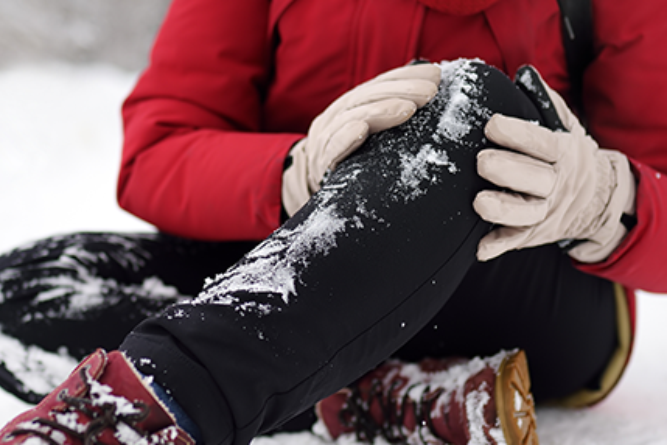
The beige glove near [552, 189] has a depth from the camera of 86.7 centimetres.
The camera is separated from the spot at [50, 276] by 107.7 centimetres.
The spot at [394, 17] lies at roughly 110.3 centimetres from the camera.
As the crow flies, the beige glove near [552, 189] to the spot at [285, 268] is 31.7 centimetres.
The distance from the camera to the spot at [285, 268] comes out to 75.7 centimetres.
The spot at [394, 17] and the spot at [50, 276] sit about 57.0 centimetres from each other.
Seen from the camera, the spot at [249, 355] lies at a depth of 70.5 centimetres.
